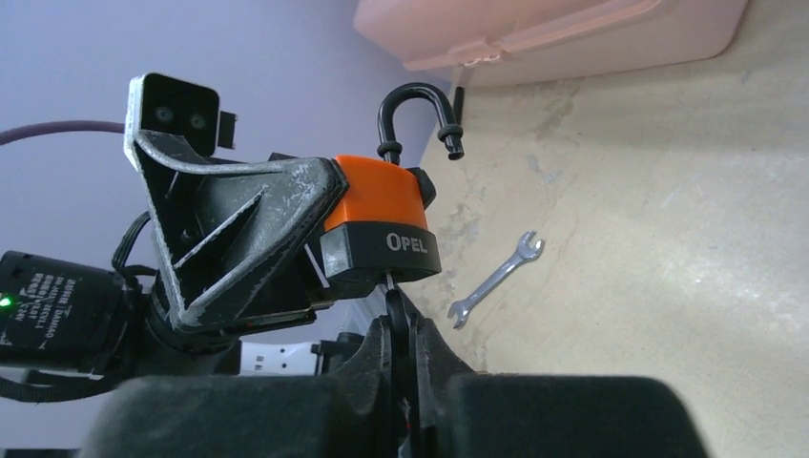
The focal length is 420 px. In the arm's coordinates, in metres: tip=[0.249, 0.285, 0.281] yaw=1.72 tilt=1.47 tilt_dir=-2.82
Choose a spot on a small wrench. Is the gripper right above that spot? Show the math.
Small wrench: pixel (527, 253)
Going straight down, the gripper lands at: (753, 388)
Offset right in the image ≈ -0.155 m
Offset up in the image ≈ 0.172 m
Image right, in the arm's axes = (cos(yaw), sin(yaw)) = (cos(1.72), sin(1.72)) = (-0.149, 0.989)
Image up, in the arm's axes = (-sin(yaw), cos(yaw)) = (-0.989, -0.149)
Move = offset right * image right + offset up * image up = -0.155 * (-0.149, 0.989) + 0.172 * (-0.989, -0.149) = (-0.147, -0.179) m
Goal = tip + move = (0.249, 0.285) + (-0.147, -0.179) = (0.102, 0.106) m
Distance to move = sqrt((-0.147)^2 + (-0.179)^2) = 0.232 m
Lined up (within 0.02 m)? 0.232 >= 0.02, so no
